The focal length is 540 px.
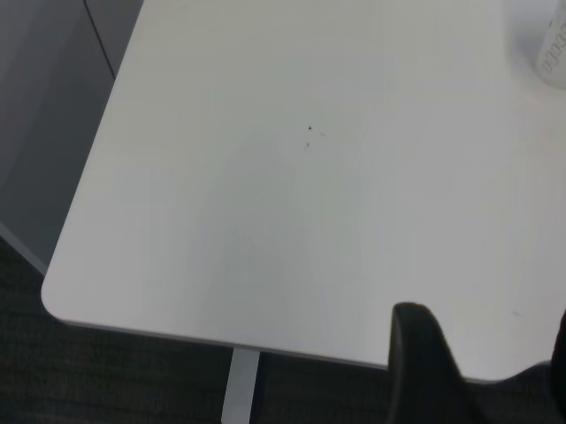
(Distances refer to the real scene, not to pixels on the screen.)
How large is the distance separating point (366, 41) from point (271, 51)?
0.110m

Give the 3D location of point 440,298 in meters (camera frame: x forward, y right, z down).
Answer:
(0.486, 0.135, 0.071)

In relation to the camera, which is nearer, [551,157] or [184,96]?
[551,157]

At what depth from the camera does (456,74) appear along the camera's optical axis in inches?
23.62

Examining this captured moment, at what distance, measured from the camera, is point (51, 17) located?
0.905 metres

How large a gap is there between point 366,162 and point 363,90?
0.306ft

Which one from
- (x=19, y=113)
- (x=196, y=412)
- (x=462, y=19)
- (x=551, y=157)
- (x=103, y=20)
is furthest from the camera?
(x=196, y=412)

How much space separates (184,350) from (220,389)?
12.5 cm

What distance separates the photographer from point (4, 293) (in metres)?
1.334

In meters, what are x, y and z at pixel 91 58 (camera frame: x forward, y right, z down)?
(1.056, -0.381, -0.310)

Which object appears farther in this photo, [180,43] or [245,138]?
[180,43]

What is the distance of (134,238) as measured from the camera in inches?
20.36

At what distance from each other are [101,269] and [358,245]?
0.240m

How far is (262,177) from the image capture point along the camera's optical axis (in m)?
0.545

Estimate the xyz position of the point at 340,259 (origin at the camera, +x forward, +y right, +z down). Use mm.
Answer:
(503, 48, 38)

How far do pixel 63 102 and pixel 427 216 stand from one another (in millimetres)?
738

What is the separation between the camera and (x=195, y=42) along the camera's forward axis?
2.055 feet

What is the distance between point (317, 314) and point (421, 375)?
39.3cm

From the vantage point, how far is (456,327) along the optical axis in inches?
18.63

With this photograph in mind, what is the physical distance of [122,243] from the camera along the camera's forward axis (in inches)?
20.28

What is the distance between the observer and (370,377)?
1.227m

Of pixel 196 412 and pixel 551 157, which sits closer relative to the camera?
pixel 551 157

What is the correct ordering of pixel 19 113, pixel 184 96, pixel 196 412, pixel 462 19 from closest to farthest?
pixel 184 96
pixel 462 19
pixel 19 113
pixel 196 412
